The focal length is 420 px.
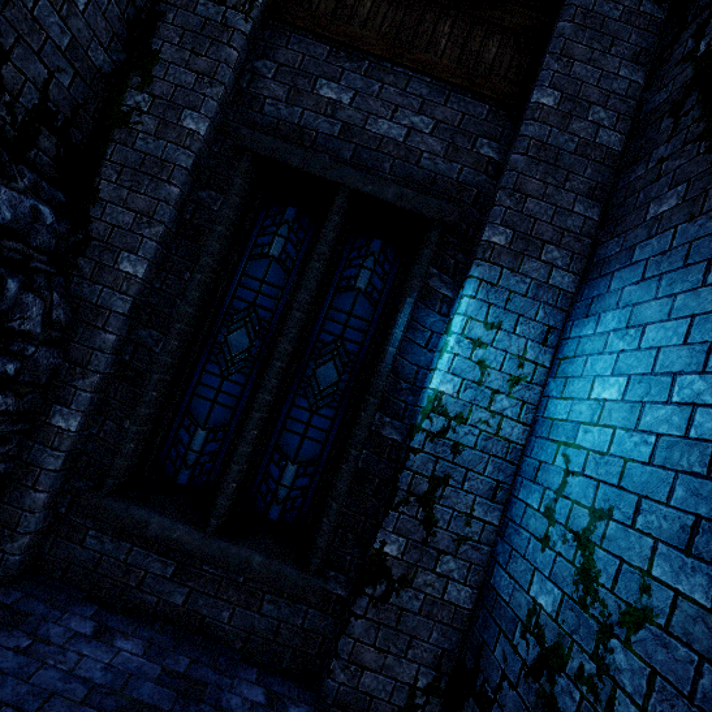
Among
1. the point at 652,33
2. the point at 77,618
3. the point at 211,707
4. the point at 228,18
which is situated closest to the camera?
the point at 211,707

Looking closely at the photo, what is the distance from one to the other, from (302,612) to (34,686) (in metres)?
2.02

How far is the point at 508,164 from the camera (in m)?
4.08

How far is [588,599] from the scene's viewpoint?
270cm

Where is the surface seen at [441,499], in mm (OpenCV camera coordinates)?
(745, 1259, 3762)

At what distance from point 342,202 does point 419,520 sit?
3042 mm

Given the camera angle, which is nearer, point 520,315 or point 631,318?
point 631,318

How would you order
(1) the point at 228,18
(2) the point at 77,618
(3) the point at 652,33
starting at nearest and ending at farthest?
(2) the point at 77,618 → (1) the point at 228,18 → (3) the point at 652,33

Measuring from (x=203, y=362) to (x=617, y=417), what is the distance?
3671 mm

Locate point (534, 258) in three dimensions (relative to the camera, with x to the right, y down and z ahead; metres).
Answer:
(1.66, -0.92, 3.99)

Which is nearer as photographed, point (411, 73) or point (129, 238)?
point (129, 238)

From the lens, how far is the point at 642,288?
3.28 m

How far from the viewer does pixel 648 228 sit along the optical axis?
3.47 m

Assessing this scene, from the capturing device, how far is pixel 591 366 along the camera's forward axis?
354 cm

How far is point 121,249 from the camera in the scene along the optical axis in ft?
12.1

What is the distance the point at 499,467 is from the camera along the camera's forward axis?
12.5ft

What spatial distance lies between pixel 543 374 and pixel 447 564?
1.89m

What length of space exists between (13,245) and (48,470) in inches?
75.3

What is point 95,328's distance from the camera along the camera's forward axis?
3.61 metres

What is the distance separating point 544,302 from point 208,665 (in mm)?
4318

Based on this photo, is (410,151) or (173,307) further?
(410,151)

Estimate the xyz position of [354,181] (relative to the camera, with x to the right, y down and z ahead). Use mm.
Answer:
(-24, -1721, 4063)

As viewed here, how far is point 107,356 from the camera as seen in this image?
12.0ft
